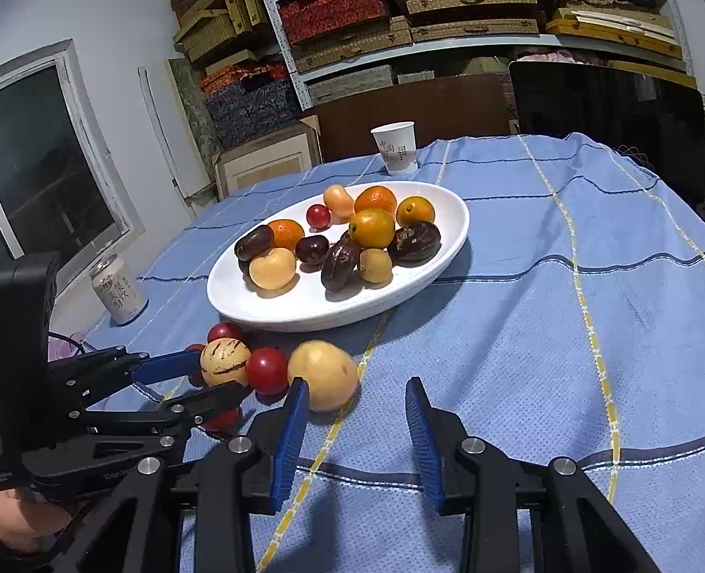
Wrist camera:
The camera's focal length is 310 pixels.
Relative to the camera, is the blue tablecloth @ (535, 316) farther off than point (494, 231)?
Options: No | Yes
No
More than 36cm between the camera and the plain yellow fruit @ (323, 375)?
Options: No | Yes
No
how far away is point (157, 434) from the camera in this shot
Options: 8.4cm | 12.1cm
12.1cm
Is point (169, 102) more than 200cm from where the picture was taken?
Options: Yes | No
No
